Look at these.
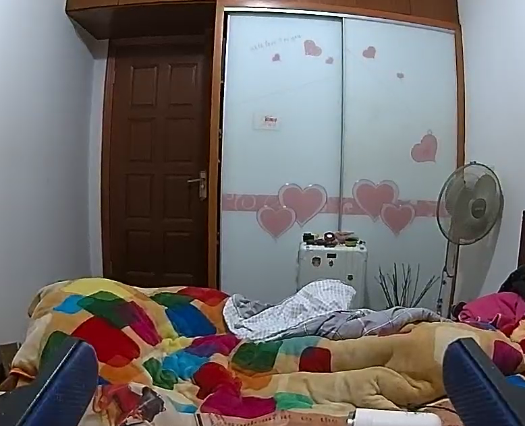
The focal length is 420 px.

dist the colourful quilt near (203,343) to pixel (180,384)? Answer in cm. 18.7 cm
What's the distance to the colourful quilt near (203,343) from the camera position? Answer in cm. 110.6 cm
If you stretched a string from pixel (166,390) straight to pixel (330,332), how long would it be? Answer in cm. 45.4 cm
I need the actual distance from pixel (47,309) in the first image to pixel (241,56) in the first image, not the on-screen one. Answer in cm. 181.9 cm
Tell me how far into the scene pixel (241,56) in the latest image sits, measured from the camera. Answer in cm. 233.3 cm
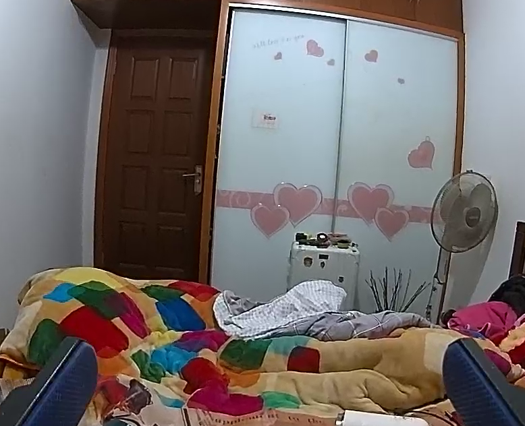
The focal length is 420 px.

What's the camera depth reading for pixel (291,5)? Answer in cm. 225.4 cm
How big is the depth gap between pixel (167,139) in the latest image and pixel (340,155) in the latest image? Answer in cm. 55.4 cm
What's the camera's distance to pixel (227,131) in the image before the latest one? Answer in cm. 237.0 cm
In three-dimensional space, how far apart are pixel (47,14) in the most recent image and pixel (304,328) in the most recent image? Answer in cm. 214.5 cm
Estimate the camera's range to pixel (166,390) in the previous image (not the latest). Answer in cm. 88.8 cm
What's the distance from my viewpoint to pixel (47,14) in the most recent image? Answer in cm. 194.2 cm
